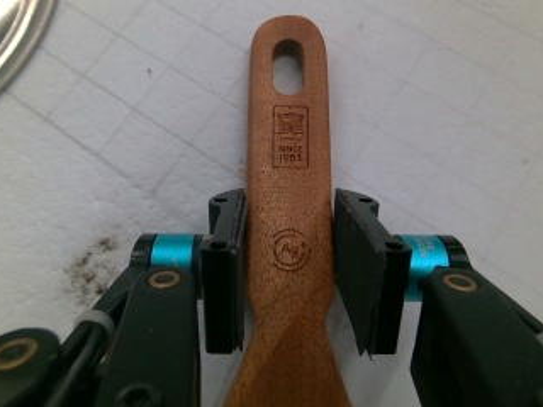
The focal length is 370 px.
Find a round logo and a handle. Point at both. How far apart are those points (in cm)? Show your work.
Round logo: pixel (291, 250), depth ≈ 9.1 cm
Handle: pixel (287, 377), depth ≈ 8.1 cm
Offset across the image ≈ 2.7 cm
Depth offset = 9.1 − 8.1 = 1.0 cm
Total distance = √(offset across the image² + depth offset²) = √(2.7² + 1.0²) = 2.9 cm
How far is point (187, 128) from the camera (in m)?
0.12
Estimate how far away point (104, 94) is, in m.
0.13
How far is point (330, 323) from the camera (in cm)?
10.6
